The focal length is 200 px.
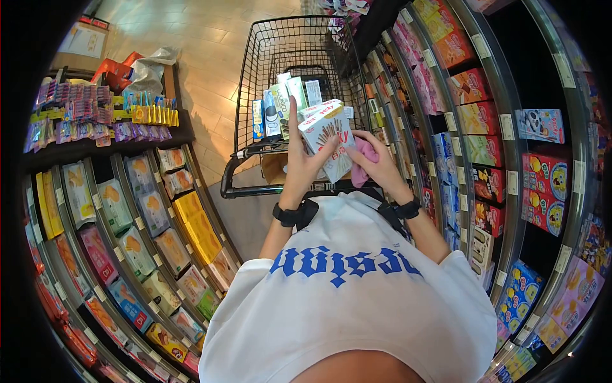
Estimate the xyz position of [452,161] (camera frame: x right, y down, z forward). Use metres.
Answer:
(0.495, -0.128, 0.603)

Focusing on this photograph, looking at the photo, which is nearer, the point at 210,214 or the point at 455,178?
the point at 455,178

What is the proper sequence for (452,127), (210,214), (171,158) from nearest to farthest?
(452,127), (171,158), (210,214)

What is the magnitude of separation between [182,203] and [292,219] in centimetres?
114.9

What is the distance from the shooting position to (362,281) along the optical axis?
0.819 feet

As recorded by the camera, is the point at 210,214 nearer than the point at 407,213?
No

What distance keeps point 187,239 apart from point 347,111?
1218 millimetres

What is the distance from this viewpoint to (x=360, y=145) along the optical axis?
374 mm

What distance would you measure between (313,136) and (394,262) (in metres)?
0.244

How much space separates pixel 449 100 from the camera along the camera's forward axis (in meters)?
0.485

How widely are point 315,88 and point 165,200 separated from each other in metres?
1.086

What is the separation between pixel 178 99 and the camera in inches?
45.94

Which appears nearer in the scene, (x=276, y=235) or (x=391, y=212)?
(x=276, y=235)

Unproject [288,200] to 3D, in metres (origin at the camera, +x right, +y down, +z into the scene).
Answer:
(-0.058, 0.009, 0.362)

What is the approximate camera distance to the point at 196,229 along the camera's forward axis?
3.835ft

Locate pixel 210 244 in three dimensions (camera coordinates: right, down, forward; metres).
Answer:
(-0.818, 0.358, 1.267)

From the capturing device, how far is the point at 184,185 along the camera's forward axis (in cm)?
118.1

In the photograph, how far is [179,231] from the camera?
1.015 meters

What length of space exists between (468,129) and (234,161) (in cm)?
74.6

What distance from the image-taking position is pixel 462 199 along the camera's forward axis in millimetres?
590

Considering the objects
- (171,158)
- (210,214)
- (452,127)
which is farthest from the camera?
(210,214)

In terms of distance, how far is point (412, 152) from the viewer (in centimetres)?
91.0

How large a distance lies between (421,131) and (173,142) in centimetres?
155.1
